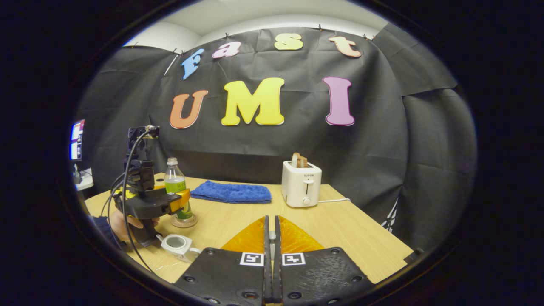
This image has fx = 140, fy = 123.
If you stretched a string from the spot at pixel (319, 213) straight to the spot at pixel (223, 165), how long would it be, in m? 0.536
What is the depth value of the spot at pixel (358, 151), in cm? 56.4
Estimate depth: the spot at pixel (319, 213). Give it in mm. 387
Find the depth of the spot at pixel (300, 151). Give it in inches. 24.7
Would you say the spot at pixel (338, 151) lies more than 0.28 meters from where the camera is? yes
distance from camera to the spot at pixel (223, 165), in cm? 69.5
